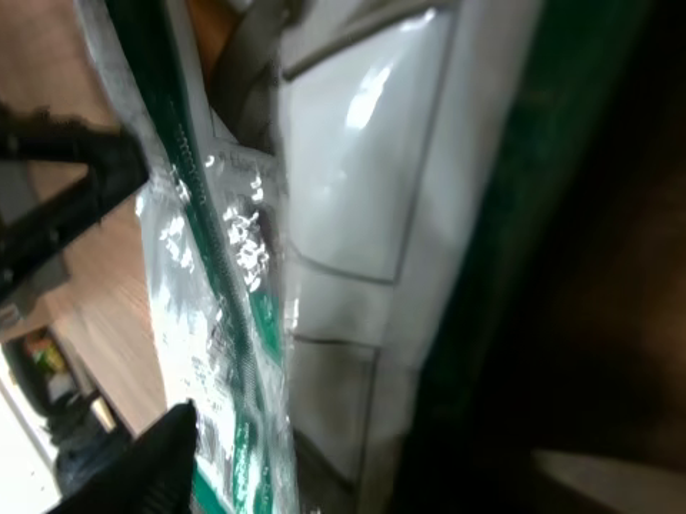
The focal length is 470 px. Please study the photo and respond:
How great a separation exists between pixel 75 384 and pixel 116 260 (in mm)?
2007

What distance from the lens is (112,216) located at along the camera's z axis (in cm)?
19.8

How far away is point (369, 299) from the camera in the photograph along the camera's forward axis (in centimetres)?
6.3

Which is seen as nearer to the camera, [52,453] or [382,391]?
[382,391]

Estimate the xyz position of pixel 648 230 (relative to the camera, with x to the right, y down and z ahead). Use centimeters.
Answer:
(3.2, -0.3, 5.2)

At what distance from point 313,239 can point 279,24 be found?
3.5 centimetres

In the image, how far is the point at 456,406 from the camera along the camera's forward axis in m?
0.071

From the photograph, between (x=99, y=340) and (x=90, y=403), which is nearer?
(x=99, y=340)

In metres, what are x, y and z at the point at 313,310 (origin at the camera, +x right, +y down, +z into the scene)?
(-0.004, 0.008, 0.065)

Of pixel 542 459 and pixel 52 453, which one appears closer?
pixel 542 459

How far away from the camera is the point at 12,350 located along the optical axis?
4.723 feet

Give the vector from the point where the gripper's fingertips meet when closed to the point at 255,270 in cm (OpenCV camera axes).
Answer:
(-1.0, -3.2, 0.6)

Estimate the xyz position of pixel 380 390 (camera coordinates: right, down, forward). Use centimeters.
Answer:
(0.5, 2.0, 7.0)

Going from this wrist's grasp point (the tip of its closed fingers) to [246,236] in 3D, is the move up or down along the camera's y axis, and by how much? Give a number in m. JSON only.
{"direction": "up", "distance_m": 0.039}

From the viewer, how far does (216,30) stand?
8.1cm

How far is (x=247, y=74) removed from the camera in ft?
0.262

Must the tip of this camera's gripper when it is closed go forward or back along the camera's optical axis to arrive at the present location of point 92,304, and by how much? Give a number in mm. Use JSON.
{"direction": "forward", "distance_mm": 244}

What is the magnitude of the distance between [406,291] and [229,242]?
0.174 feet

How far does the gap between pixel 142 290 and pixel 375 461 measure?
0.558 ft

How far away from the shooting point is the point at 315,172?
0.058 meters

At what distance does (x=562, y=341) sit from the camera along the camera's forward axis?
0.064 m

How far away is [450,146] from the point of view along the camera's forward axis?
5.1 cm

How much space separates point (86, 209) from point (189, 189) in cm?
4.5

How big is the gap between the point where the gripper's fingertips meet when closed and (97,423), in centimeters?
244.5

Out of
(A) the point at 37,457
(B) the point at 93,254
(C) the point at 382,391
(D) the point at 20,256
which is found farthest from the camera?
(A) the point at 37,457

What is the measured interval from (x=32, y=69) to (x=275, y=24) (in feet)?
0.620

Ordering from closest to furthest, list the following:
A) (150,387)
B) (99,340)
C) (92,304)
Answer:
(150,387) → (92,304) → (99,340)
